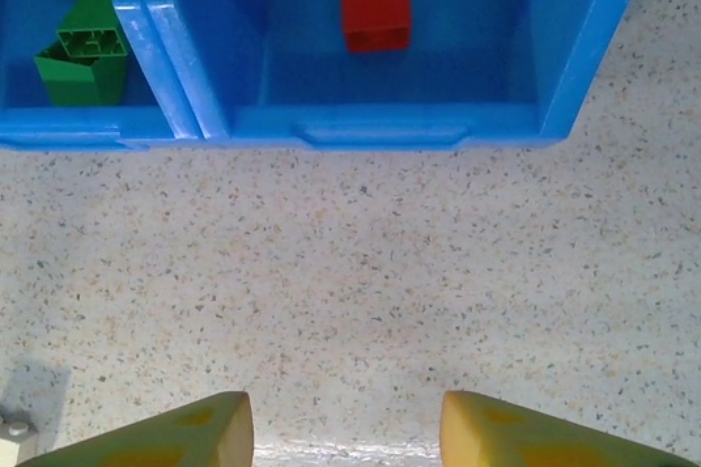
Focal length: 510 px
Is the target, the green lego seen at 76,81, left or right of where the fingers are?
left
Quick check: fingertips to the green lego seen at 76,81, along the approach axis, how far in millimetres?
195
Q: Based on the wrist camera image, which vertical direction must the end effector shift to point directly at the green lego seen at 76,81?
up
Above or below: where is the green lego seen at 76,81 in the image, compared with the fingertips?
above
